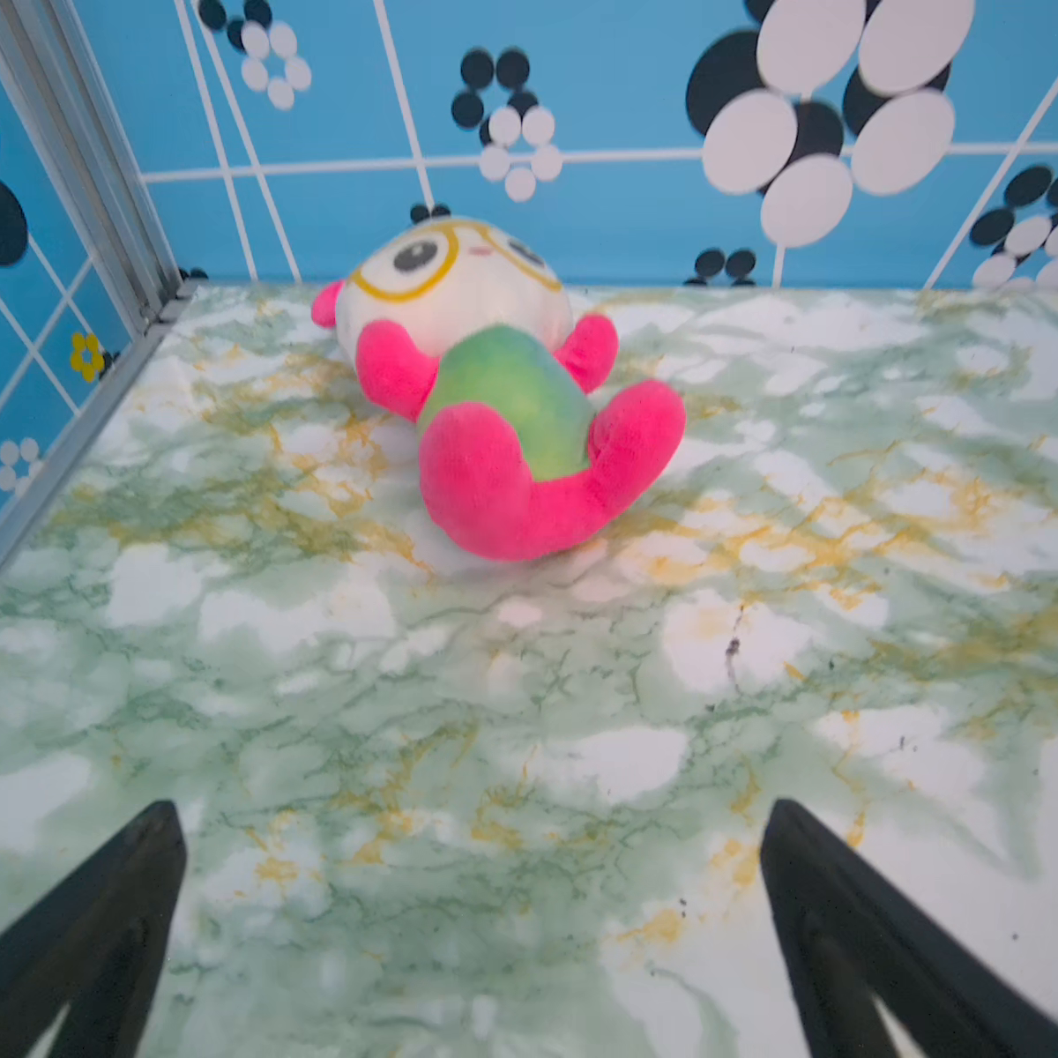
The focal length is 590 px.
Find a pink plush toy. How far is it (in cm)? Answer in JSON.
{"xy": [451, 314], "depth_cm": 26.1}
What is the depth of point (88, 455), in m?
0.33
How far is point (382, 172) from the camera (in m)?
0.41
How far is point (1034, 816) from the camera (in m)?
0.19
